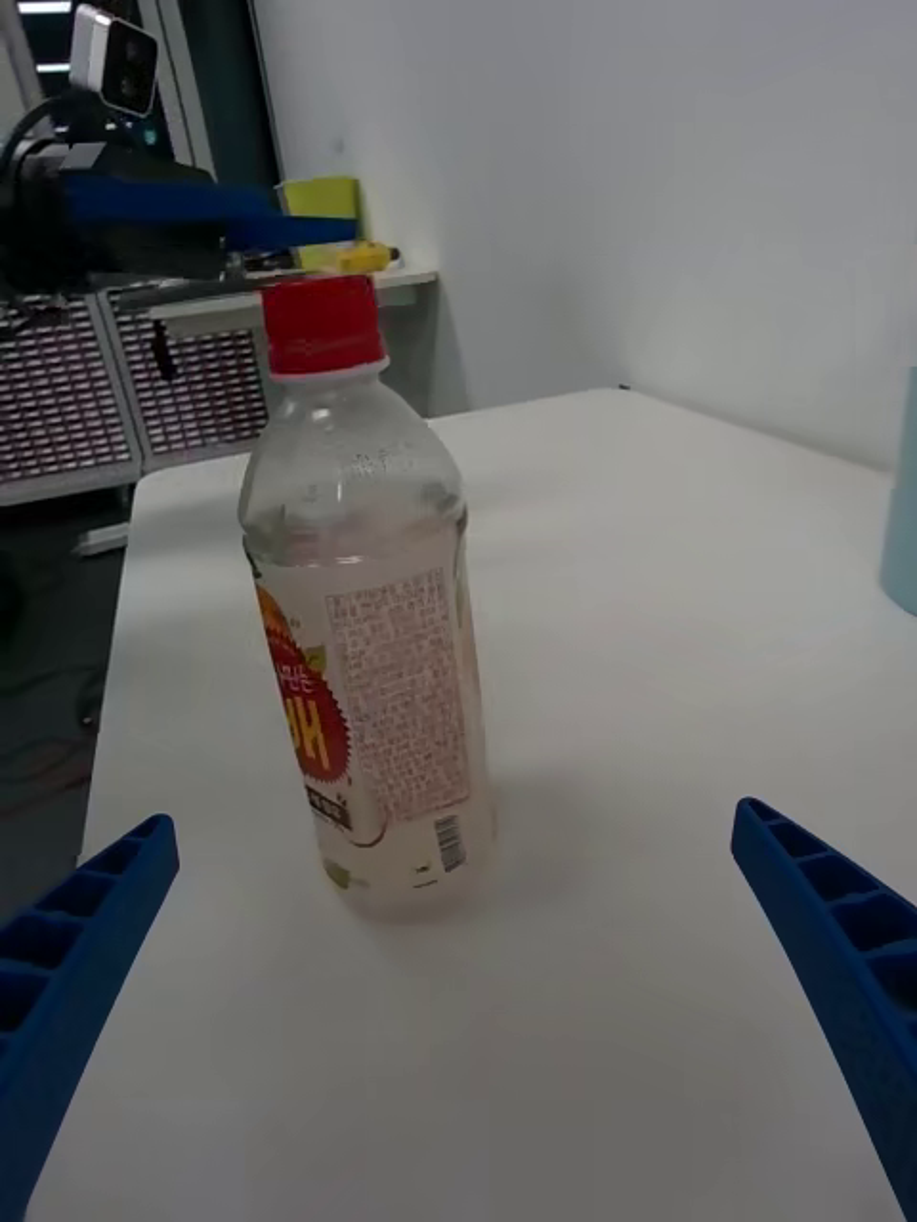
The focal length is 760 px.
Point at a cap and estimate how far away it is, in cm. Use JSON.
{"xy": [319, 325], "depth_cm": 18.7}
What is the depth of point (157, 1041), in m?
0.23
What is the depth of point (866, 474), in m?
0.61
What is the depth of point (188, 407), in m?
3.14
